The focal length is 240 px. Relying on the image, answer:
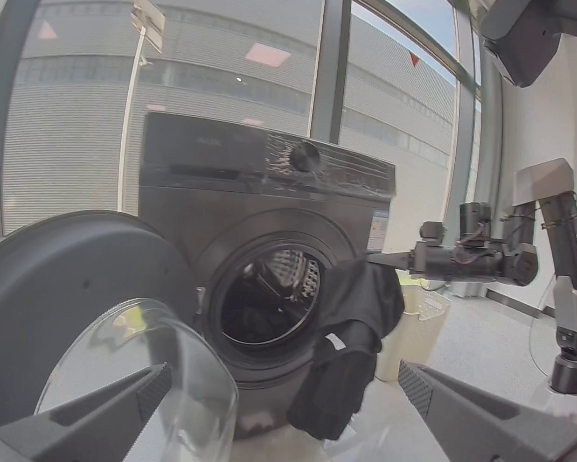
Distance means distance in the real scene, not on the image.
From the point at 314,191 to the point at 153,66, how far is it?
906 mm

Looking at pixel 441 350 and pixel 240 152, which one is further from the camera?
pixel 441 350

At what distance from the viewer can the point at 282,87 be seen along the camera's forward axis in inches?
42.41

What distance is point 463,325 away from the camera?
1.45 m

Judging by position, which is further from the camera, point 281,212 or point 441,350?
point 441,350

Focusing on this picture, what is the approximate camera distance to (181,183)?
0.38 meters

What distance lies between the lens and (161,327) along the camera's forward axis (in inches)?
9.21

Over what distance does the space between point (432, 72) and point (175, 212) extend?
6.998 feet

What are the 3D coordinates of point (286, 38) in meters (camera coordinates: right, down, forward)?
(-0.002, -0.963, 1.033)

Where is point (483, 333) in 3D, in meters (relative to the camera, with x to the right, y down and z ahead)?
(1.362, 0.694, 1.327)

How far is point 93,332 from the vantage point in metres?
0.15

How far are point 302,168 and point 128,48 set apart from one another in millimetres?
975

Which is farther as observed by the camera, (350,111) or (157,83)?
(350,111)

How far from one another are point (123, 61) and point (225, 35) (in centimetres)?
45.3

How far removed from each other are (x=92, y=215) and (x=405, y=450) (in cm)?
98.6

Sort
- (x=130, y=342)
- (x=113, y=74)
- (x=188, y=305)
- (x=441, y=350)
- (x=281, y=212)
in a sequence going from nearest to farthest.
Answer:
(x=130, y=342) < (x=188, y=305) < (x=281, y=212) < (x=113, y=74) < (x=441, y=350)

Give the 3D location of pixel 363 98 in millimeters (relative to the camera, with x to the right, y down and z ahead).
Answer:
(419, -743, 1242)

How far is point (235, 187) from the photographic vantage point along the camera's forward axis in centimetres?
42.3

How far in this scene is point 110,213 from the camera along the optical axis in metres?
0.20

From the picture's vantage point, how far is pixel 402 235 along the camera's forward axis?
1686 millimetres

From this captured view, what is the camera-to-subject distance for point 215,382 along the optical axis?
29.7 cm

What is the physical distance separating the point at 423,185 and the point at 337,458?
176.8 cm

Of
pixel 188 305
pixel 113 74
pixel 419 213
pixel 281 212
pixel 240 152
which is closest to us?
pixel 188 305
